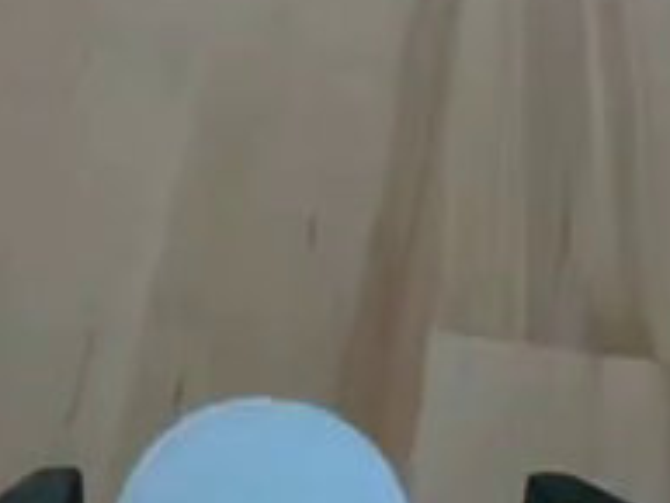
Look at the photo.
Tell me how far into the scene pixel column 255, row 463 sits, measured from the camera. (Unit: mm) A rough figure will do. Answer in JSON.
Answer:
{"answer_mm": 99}
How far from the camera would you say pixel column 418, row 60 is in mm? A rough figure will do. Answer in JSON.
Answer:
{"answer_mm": 203}
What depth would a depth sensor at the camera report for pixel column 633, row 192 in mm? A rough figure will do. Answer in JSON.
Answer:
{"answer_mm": 190}
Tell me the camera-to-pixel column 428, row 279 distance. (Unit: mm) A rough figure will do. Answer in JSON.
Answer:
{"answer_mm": 180}
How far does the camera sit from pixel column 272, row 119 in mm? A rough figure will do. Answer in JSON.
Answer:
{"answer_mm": 194}
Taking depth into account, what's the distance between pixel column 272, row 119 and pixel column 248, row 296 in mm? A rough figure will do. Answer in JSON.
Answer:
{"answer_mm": 35}
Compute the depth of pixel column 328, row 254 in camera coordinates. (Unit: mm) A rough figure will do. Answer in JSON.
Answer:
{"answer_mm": 181}
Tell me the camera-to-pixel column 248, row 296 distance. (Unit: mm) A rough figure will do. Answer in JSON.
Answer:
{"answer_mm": 176}
